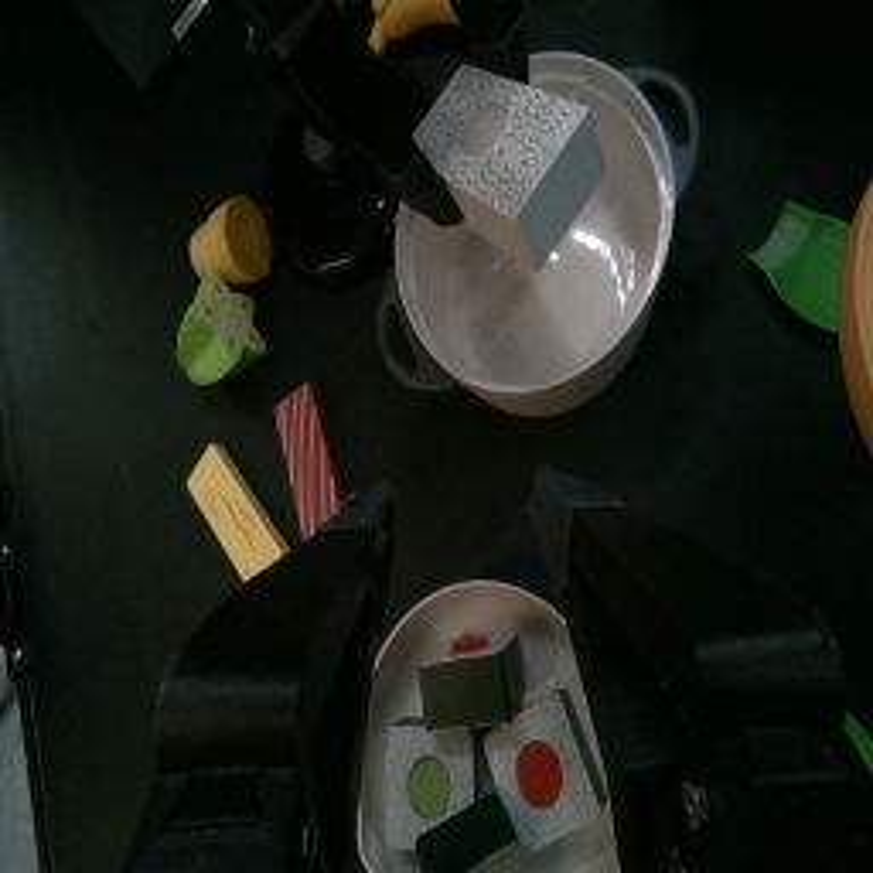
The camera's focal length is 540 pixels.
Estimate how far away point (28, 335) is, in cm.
42.5
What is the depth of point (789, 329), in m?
0.240
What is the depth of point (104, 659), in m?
0.334
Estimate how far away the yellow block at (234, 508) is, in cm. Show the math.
Physical size ~ 3.0 cm
Edge pixels: (210, 524), (253, 496)
Size in the image = sqrt((253 - 210)**2 + (524 - 496)**2) = 51 px
Depth = focal length * physical size / size in the image = 540 * 3.0 / 51 = 31.8 cm
